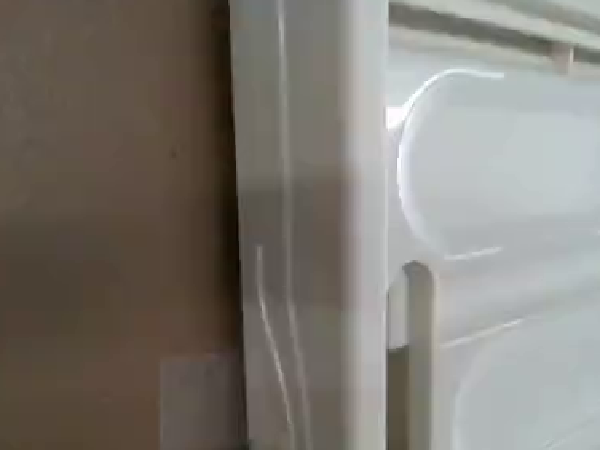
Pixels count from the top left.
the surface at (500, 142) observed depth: 198 mm
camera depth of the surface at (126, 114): 158 mm
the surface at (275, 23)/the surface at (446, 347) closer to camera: The surface at (275, 23)
